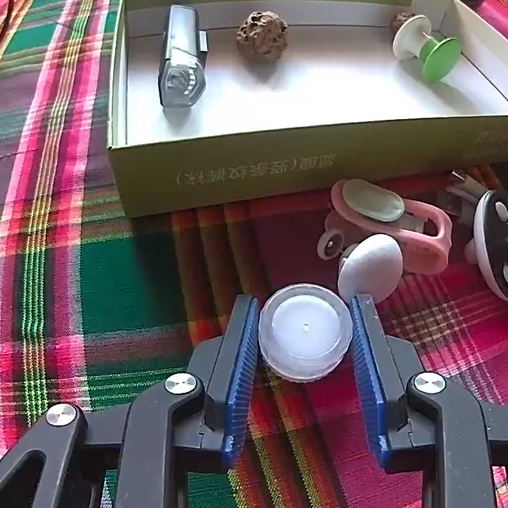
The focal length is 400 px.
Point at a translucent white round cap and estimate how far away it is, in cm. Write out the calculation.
Position in the image: (304, 324)
Opposite edges: (305, 283), (305, 381)
Apparent size = 381 − 283 = 98 px
Real size ≈ 2.9 cm
Distance = focal length × real size / apparent size = 400 × 2.9 / 98 = 11.8 cm
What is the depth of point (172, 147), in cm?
12.1
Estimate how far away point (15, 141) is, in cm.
15.8
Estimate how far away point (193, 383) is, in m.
0.076
